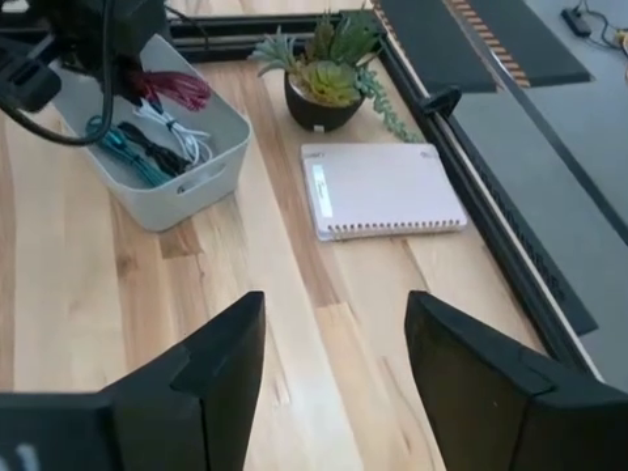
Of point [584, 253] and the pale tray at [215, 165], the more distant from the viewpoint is point [584, 253].
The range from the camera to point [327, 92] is 511 mm.
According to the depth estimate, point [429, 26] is 2564 mm from the camera.
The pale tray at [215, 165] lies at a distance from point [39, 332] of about 220 mm.
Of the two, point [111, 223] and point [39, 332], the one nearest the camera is point [39, 332].
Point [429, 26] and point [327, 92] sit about 2417 mm from each other.
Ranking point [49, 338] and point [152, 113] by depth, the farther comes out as point [152, 113].
